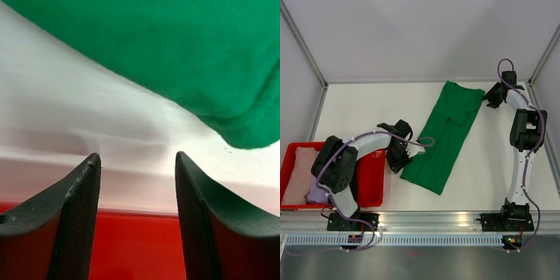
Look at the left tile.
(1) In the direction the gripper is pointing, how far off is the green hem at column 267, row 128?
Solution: 5 mm
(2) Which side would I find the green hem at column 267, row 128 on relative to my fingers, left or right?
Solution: Right
